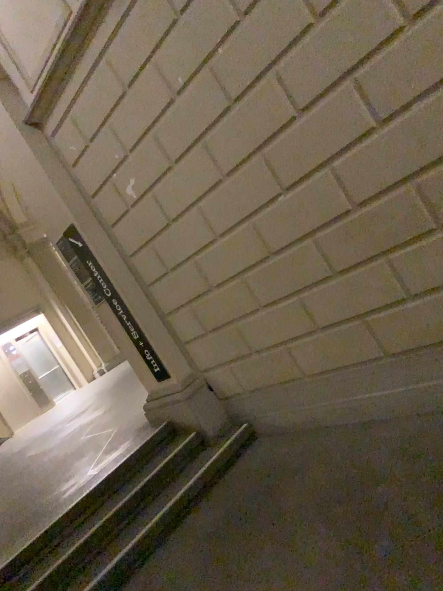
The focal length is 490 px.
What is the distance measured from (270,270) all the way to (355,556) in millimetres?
1641

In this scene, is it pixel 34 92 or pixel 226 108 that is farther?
pixel 34 92

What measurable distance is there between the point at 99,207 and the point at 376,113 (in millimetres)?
2390

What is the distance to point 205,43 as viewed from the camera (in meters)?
2.68

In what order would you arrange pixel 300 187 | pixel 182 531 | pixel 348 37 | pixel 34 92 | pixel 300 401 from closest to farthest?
pixel 348 37 < pixel 300 187 < pixel 182 531 < pixel 300 401 < pixel 34 92

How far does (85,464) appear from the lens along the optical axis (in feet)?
15.0

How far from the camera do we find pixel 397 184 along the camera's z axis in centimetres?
235

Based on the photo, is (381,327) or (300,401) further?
(300,401)

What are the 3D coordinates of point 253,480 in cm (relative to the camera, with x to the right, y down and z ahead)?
(22, 125, 321)

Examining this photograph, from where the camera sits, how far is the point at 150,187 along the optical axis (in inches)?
136

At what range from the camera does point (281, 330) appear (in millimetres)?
3252

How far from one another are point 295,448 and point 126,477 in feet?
4.51

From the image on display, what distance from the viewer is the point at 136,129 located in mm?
3289

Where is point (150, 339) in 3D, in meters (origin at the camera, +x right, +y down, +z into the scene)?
(-0.58, 0.41, 4.05)

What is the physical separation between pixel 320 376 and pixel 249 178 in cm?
136

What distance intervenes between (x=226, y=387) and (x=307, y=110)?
88.1 inches

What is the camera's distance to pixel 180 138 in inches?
121

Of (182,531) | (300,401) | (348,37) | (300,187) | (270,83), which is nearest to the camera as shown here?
(348,37)

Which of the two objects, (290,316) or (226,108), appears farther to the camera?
(290,316)

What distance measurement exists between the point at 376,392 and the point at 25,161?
130 inches

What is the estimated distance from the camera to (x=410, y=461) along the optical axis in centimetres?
240

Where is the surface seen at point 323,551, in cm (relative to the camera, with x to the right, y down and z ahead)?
(45, 115, 216)

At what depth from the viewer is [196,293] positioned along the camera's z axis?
143 inches
